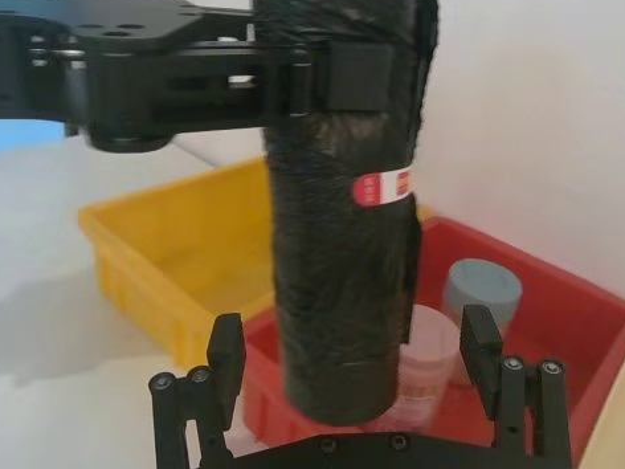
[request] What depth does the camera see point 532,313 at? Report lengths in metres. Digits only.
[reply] 0.403
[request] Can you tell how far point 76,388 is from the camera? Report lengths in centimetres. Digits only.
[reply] 33.9
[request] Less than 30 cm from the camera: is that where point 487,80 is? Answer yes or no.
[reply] No.
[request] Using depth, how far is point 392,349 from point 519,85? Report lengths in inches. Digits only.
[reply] 10.8
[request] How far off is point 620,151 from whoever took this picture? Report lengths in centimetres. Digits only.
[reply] 34.8
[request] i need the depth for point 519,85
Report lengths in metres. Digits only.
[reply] 0.378
